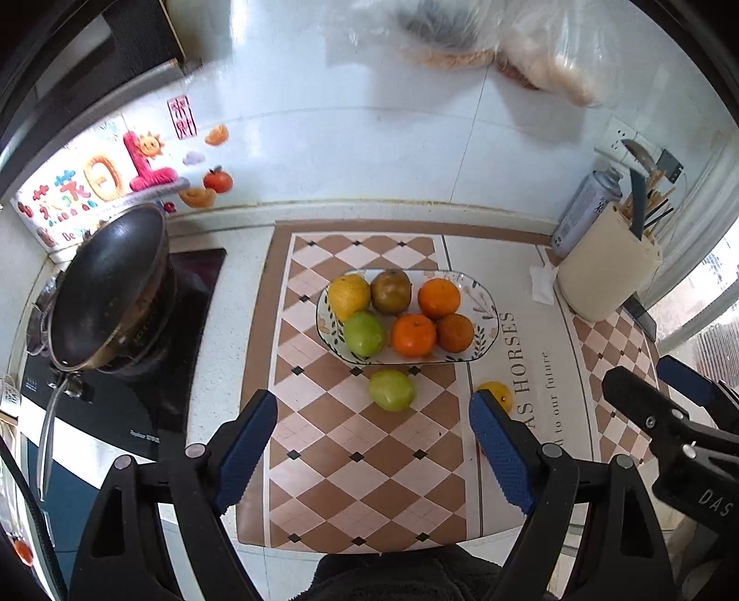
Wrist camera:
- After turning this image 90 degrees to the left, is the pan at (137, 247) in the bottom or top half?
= bottom
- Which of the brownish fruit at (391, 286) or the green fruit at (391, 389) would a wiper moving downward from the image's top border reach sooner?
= the brownish fruit
